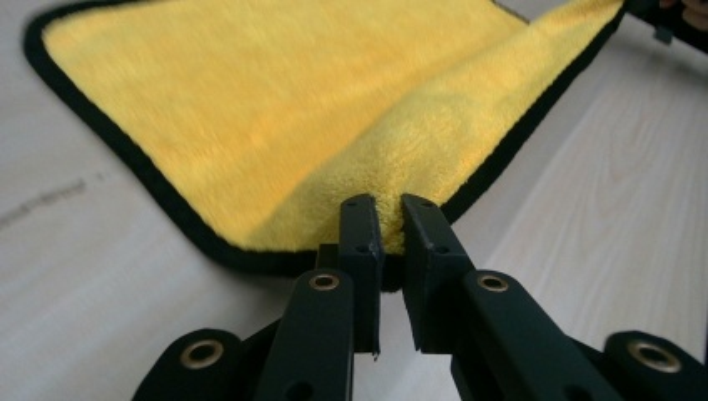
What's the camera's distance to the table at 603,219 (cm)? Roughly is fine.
22 cm
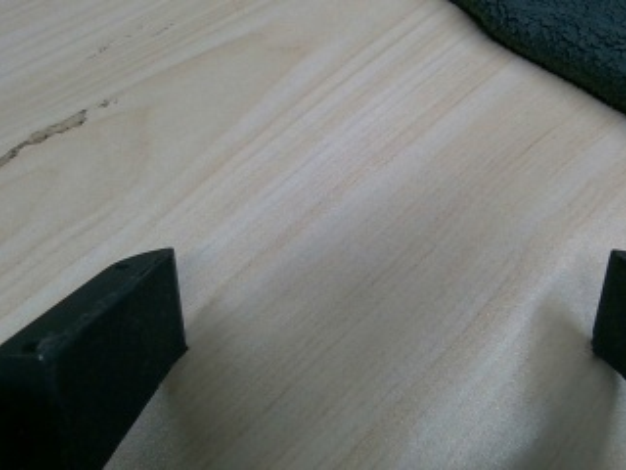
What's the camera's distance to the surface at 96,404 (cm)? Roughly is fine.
6 cm
